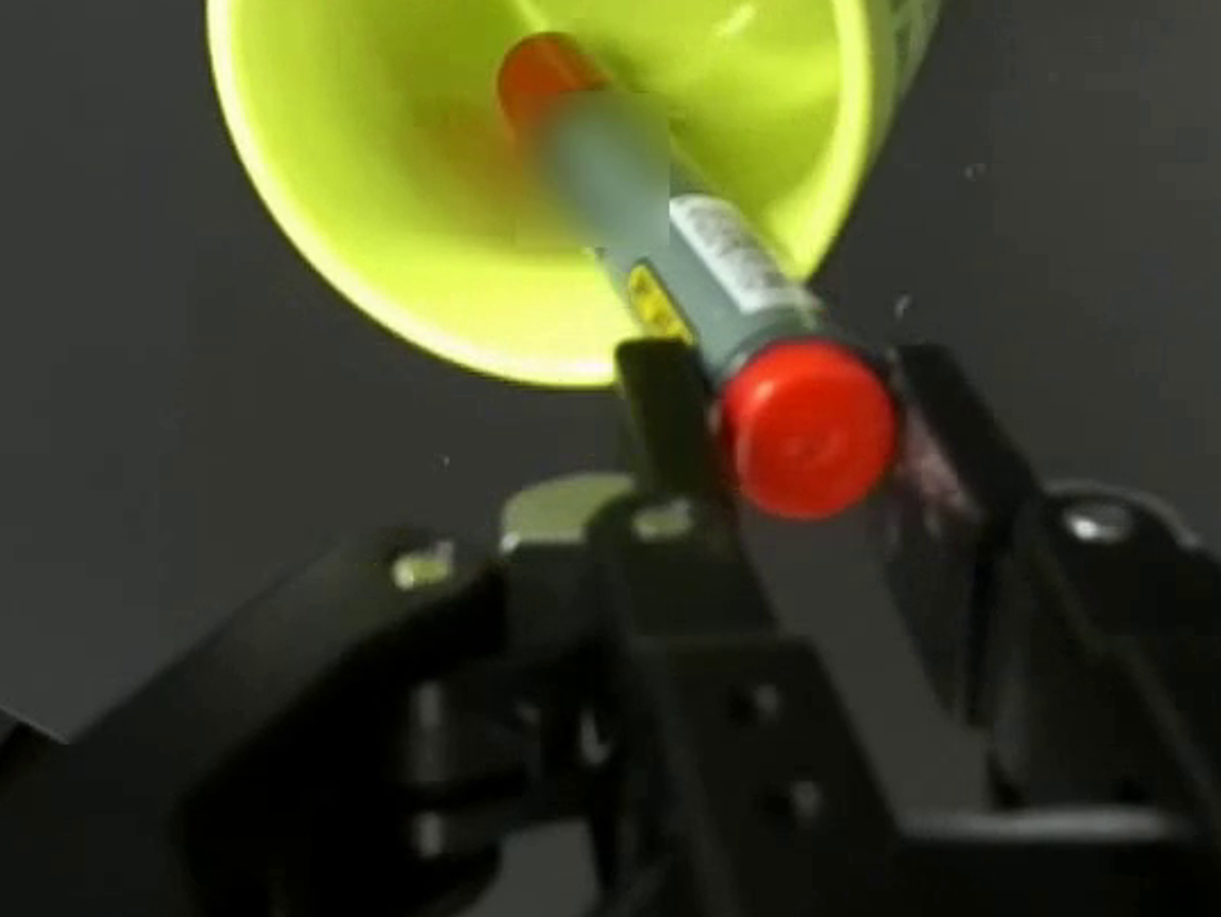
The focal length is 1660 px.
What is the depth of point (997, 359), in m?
0.302
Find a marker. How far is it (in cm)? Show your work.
Position in the image: (702, 280)
Opposite edges: (630, 309), (752, 231)
Apparent size = sqrt((752 - 630)**2 + (309 - 231)**2) = 145 px
Real size ~ 1.6 cm
Distance from the camera = focal length * real size / apparent size = 1660 * 1.6 / 145 = 18.3 cm
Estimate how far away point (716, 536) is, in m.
0.127
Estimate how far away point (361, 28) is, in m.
0.241
